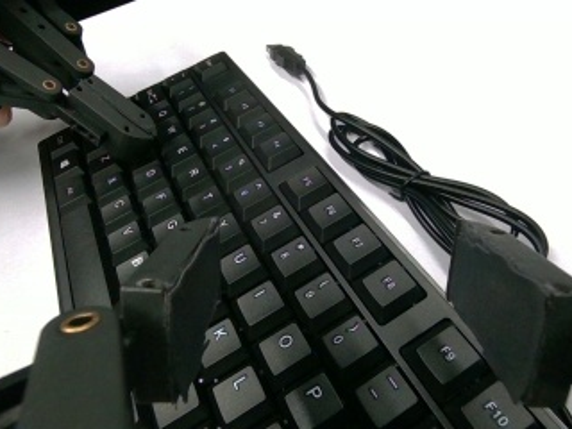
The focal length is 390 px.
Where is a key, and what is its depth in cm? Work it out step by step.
Pixel: (276, 235)
Opposite edges: (254, 239), (290, 218)
Size in the image = sqrt((290 - 254)^2 + (239 - 218)^2) = 42 px
True size: about 1.6 cm
Distance from the camera = focal length * true size / size in the image = 390 * 1.6 / 42 = 14.9 cm
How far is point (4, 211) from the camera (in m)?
0.22
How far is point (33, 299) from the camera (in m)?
0.18
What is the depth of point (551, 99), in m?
0.20
